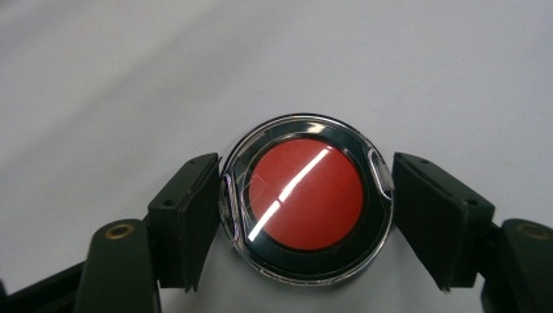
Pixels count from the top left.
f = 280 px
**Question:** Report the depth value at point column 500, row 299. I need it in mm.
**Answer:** Somewhere near 61 mm.

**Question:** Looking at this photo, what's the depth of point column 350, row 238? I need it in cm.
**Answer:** The camera is 8.2 cm from point column 350, row 238.

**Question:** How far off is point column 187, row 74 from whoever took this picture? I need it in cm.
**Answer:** I'd estimate 12.9 cm.

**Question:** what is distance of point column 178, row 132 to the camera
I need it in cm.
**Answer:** 11.8 cm from the camera.

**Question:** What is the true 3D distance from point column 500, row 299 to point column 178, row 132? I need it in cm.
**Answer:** Roughly 11.4 cm.

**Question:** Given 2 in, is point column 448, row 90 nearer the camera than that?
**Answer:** No.

